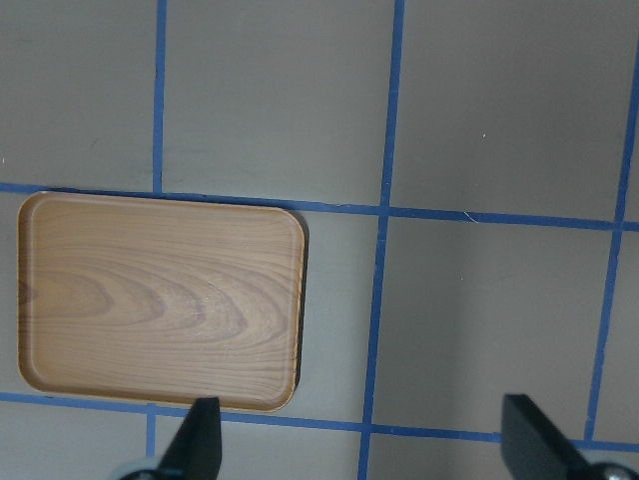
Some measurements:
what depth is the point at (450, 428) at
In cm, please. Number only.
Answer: 50.9
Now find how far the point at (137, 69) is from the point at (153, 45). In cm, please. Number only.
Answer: 3.0
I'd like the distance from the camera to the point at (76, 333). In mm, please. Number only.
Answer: 514
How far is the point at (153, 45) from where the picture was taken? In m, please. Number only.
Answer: 0.480
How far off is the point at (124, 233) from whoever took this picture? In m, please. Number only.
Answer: 0.501
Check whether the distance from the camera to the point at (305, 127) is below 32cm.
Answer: nope
